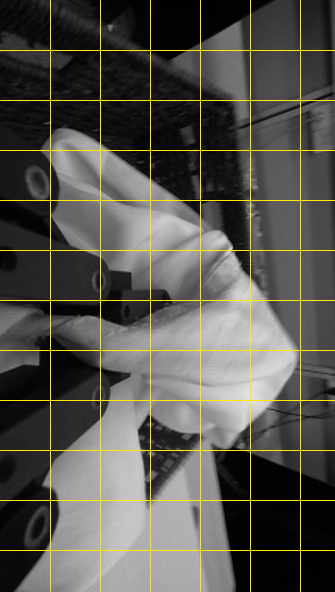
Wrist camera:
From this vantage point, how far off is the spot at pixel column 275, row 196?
~1.25 m
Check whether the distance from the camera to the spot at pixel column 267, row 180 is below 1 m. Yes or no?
no
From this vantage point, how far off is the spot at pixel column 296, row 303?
~1.34 m
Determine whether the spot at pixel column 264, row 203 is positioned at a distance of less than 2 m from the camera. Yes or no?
yes
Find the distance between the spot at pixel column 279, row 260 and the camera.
~1.32 m
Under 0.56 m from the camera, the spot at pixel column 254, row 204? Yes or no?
no
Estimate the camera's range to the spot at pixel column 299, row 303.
~1.34 m
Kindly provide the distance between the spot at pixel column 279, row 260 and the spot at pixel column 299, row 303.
~0.21 m
